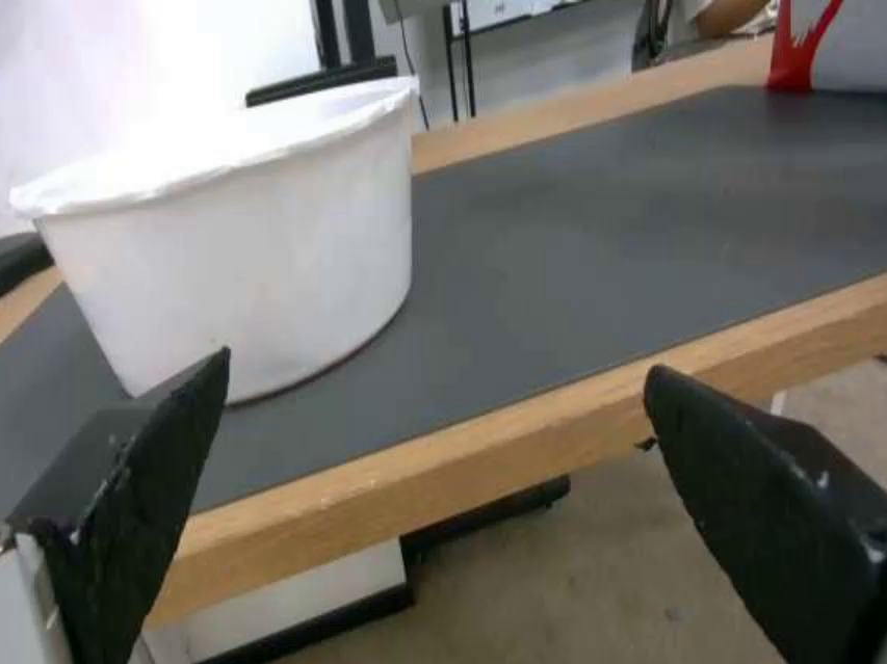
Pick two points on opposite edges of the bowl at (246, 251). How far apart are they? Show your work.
True size ≈ 18.4 cm
Opposite edges: (82, 311), (410, 192)
Size in pixels = sqrt((410 - 82)^2 + (311 - 192)^2) = 349 px
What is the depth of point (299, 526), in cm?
22.3
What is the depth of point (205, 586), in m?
0.23
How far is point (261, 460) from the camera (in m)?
0.24
